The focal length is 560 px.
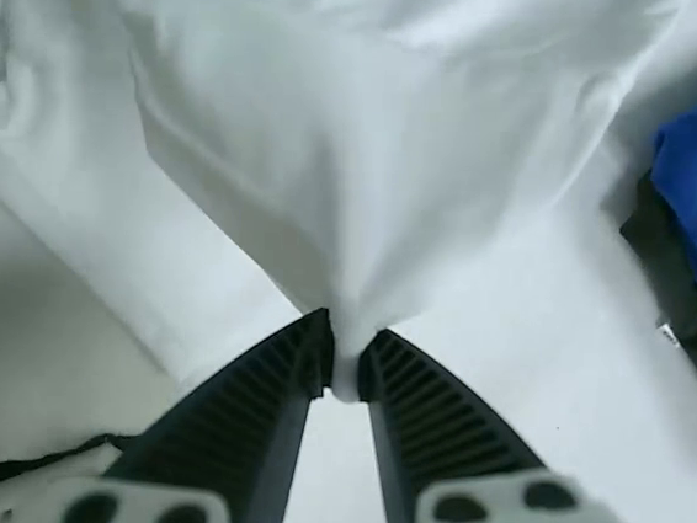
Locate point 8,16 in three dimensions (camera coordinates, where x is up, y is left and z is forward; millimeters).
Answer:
(79, 109, 178)

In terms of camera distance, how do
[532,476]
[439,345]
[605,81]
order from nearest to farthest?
[532,476], [605,81], [439,345]

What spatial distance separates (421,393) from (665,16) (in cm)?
17.7

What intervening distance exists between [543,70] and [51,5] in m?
0.159

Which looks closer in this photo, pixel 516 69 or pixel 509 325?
pixel 516 69

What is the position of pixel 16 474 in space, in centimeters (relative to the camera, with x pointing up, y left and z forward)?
(-7.8, 12.2, 21.0)

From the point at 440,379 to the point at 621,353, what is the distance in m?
0.161

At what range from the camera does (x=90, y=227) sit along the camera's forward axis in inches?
7.72

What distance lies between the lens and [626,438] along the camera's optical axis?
24.0cm

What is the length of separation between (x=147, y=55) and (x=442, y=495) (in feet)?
0.449

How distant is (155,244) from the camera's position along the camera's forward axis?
7.87 inches

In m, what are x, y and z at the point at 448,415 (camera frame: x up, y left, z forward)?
(-0.025, -0.016, 0.092)

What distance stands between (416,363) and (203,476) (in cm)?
4.5

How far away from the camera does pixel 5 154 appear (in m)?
0.188

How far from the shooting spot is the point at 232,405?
93mm

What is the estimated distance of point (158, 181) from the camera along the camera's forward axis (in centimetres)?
19.5

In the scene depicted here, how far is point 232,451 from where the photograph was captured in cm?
8.3

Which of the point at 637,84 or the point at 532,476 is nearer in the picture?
the point at 532,476

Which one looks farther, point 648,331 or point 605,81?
point 648,331

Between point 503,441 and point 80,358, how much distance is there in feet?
0.560

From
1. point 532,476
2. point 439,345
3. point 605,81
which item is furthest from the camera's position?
point 439,345

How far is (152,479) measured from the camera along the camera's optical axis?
0.075 meters

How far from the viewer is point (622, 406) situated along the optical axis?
23.6 cm
